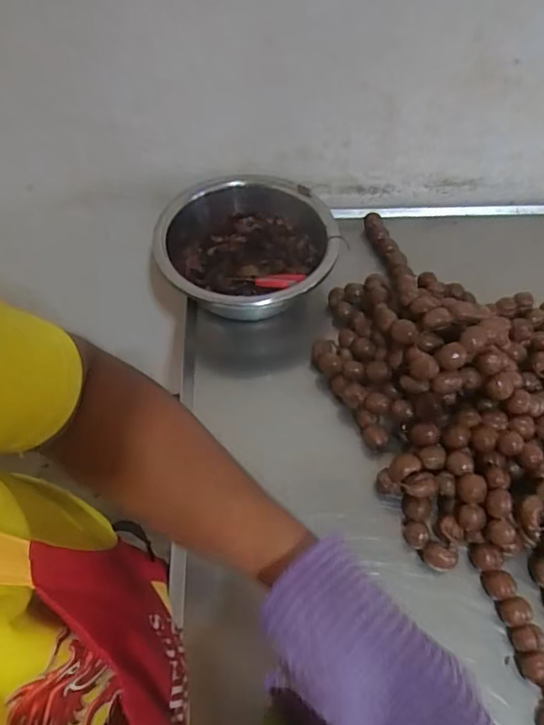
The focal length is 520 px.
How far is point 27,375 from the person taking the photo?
1.134ft

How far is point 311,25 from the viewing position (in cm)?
67.4

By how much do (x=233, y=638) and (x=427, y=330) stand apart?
0.581 meters

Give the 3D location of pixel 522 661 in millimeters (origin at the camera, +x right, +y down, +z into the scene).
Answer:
(283, 338, 567)

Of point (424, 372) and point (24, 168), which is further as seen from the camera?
point (24, 168)

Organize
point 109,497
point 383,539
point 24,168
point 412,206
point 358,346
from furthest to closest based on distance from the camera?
1. point 412,206
2. point 24,168
3. point 358,346
4. point 383,539
5. point 109,497

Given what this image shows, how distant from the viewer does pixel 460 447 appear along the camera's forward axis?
66.2 cm

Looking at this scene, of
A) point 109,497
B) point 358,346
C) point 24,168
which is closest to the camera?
point 109,497

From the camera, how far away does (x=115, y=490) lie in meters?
0.398

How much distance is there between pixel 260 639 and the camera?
933mm

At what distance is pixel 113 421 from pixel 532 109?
2.845ft

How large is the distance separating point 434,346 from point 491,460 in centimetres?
16.6

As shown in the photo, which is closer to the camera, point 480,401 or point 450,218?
point 480,401

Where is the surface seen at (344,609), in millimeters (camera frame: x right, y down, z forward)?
(44, 149, 307)

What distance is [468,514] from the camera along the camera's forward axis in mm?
629

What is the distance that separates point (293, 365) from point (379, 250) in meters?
0.259

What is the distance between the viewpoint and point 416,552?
65.4cm

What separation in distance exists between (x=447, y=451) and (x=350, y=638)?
1.365ft

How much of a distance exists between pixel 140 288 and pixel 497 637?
864 millimetres

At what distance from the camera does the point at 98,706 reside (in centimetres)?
31.6

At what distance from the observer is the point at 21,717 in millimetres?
266

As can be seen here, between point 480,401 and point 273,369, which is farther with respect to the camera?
point 273,369

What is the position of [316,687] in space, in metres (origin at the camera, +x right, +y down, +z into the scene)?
(0.025, 0.184, 0.287)
